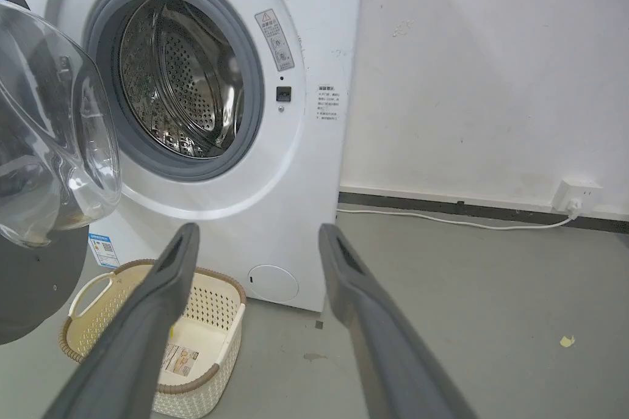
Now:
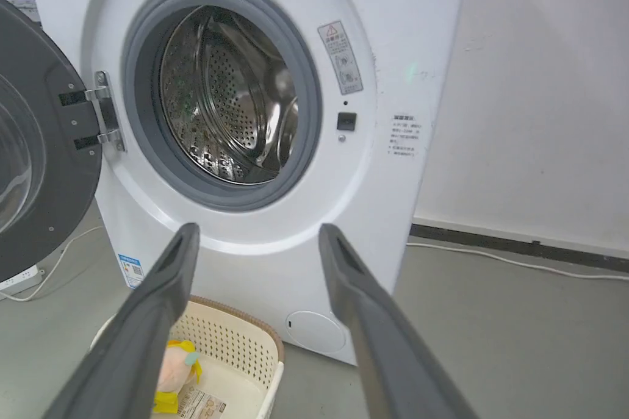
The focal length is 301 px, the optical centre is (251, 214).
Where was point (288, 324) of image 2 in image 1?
[250, 279]
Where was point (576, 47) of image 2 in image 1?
[481, 32]
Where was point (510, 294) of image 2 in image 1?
[439, 246]
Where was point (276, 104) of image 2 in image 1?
[230, 87]
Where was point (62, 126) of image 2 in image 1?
hidden
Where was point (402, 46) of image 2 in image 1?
[320, 30]
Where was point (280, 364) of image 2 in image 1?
[242, 306]
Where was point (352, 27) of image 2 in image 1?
[281, 14]
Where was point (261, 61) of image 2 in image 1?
[214, 47]
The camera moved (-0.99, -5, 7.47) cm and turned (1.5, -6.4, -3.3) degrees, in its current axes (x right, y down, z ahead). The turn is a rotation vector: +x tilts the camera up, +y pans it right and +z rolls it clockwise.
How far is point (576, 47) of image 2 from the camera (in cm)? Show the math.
Same point in image 1: (481, 32)
Lens distortion: too large to triangulate
Depth by eye ≈ 59.8 cm
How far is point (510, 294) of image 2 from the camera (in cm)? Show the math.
Same point in image 1: (439, 246)
Lens distortion: too large to triangulate
Depth by eye ≈ 73.1 cm
